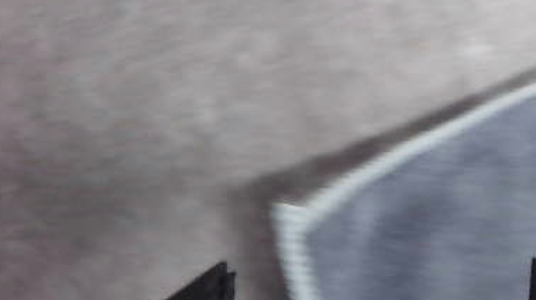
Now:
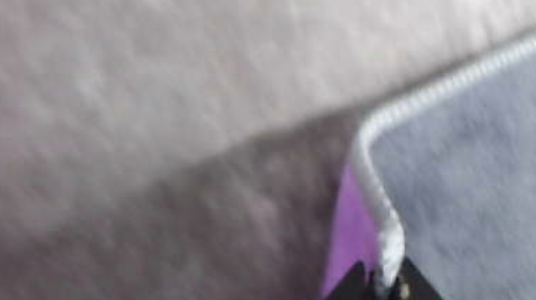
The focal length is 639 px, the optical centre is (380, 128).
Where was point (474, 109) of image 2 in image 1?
[476, 139]
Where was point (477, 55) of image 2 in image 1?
[479, 98]
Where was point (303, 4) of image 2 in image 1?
[344, 62]
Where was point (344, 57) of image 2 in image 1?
[375, 100]
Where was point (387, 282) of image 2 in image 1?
on the gripper
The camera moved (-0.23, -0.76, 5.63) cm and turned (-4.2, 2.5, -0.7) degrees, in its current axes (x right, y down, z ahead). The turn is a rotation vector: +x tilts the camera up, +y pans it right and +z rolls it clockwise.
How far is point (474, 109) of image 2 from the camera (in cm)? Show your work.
Same point in image 1: (476, 139)
Lens distortion: small
Corrected for the turn = (476, 139) rotated by (4.2, -2.5, 0.7) degrees = (448, 93)
Shift in x = 448 − 474 = -26 px
Pixels from centre = 448 − 380 = 68 px
Depth = (focal length × move right − pixels from centre × move ahead) / shift = (639 × (-0.23) − 68 × 5.63) / (-26) = (-146.97 − 382.84) / (-26) = -529.81 / (-26) = 20.4 cm
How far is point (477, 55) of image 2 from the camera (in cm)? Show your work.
Same point in image 1: (479, 98)
Lens distortion: small
Corrected for the turn = (479, 98) rotated by (4.2, -2.5, 0.7) degrees = (452, 52)
Shift in x = 452 − 477 = -25 px
Pixels from centre = 452 − 380 = 72 px
Depth = (focal length × move right − pixels from centre × move ahead) / shift = (639 × (-0.23) − 72 × 5.63) / (-25) = (-146.97 − 405.36) / (-25) = -552.33 / (-25) = 22.1 cm
